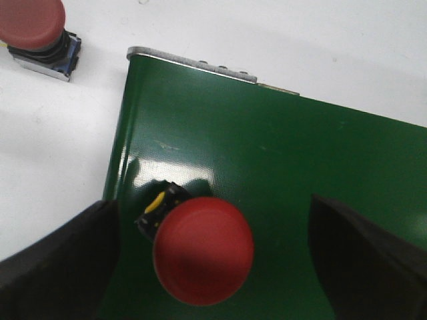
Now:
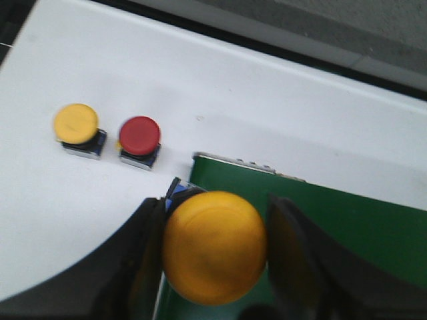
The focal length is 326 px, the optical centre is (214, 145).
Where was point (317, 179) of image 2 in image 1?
[307, 93]
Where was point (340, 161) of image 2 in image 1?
[338, 68]
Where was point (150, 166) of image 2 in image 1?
[67, 74]
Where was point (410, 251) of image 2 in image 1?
out of view
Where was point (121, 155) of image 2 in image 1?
[13, 55]
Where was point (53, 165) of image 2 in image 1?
out of view
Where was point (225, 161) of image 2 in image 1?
[180, 63]
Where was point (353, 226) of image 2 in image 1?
[360, 155]
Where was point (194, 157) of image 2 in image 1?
[129, 56]
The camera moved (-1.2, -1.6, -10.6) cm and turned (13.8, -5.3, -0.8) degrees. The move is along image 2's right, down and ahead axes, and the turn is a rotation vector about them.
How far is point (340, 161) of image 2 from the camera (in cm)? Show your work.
Same point in image 1: (338, 68)
Lens distortion: small
Corrected for the turn = (338, 68) rotated by (-13.8, 5.3, 0.8) degrees = (371, 148)
Shift in x = 371 − 340 = 31 px
Pixels from centre = 371 − 214 = 157 px
Depth = (focal length × move right − pixels from centre × move ahead) / shift = (326 × (-1.2) − 157 × (-10.6)) / 31 = (-391.2 − (-1664.2)) / 31 = 1273 / 31 = 41.1 cm
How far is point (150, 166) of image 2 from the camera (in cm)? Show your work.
Same point in image 1: (67, 74)
Lens distortion: small
Corrected for the turn = (67, 74) rotated by (-13.8, 5.3, 0.8) degrees = (105, 153)
Shift in x = 105 − 150 = -45 px
Pixels from centre = 105 − 214 = -109 px
Depth = (focal length × move right − pixels from centre × move ahead) / shift = (326 × (-1.2) − (-109) × (-10.6)) / (-45) = (-391.2 − 1155.4) / (-45) = -1546.6 / (-45) = 34.4 cm
